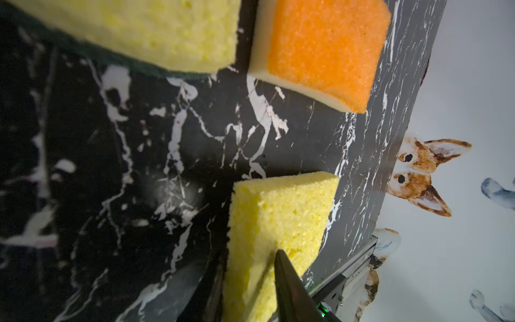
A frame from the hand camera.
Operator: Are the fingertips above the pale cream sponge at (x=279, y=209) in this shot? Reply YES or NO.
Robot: NO
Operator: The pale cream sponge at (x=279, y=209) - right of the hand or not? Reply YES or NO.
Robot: YES
